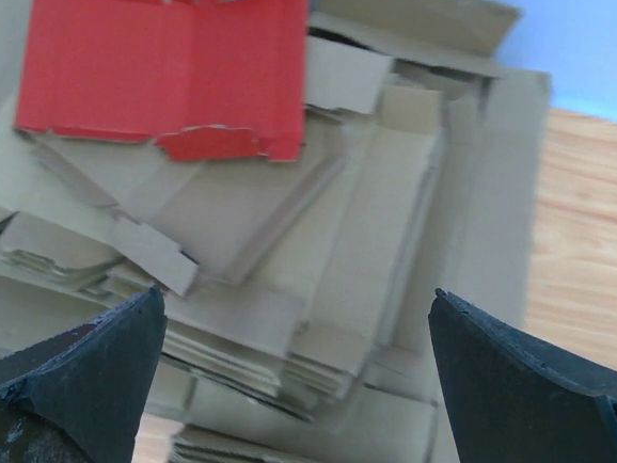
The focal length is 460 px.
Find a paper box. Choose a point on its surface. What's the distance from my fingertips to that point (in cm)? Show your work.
Where the fingertips would meet: at (297, 299), depth ≈ 14.9 cm
Paper box: at (162, 65), depth ≈ 37.6 cm
Forward = object depth - fingertip depth = 37.6 - 14.9 = 22.7 cm
Right of the fingertips ≈ -11.2 cm
Down from the fingertips ≈ -16.5 cm
Total distance = √(forward² + right² + down²) = √(22.7² + (-11.2)² + (-16.5)²) = 30.2 cm
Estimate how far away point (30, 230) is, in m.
0.318
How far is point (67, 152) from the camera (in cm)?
34.9
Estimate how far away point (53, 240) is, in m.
0.317
